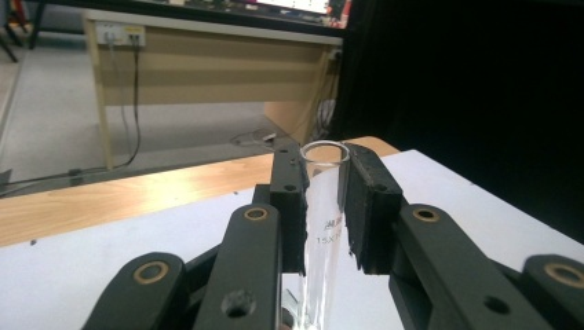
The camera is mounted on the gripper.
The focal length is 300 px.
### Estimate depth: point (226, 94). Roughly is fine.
163 cm

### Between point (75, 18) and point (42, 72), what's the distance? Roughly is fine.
112 cm

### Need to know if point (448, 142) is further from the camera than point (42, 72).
No

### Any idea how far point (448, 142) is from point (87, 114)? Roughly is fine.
214 cm

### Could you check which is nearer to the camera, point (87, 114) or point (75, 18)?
Point (87, 114)

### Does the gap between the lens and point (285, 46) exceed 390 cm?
No

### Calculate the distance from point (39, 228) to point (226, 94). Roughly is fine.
141 cm

